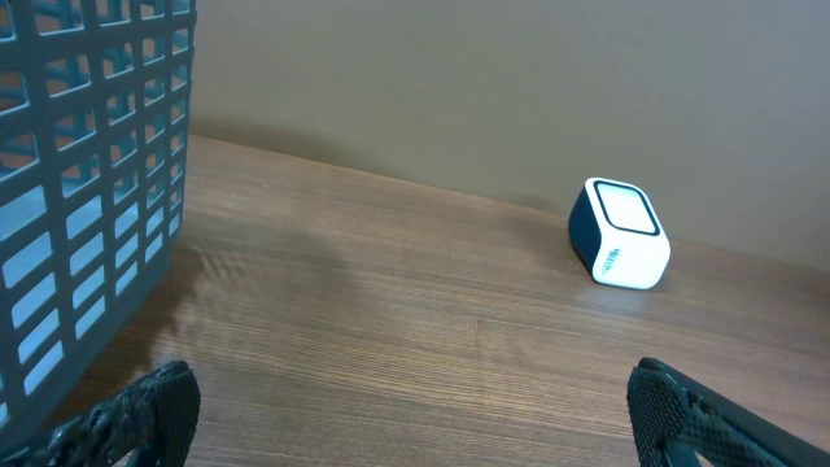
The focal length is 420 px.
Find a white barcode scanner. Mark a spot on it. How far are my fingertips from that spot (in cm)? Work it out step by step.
Where the fingertips would meet: at (413, 383), depth: about 9.5 cm
White barcode scanner: at (615, 228), depth: about 47.4 cm
Ahead = object depth - fingertip depth = 47.4 - 9.5 = 37.9 cm
Right of the fingertips: about 22.4 cm
Down from the fingertips: about -4.0 cm
Straight-line distance = sqrt(ahead^2 + right^2 + down^2) = sqrt(37.9^2 + 22.4^2 + (-4.0)^2) = 44.2 cm
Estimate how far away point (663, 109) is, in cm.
55.6
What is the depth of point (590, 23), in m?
0.508
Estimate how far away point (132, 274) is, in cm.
27.3
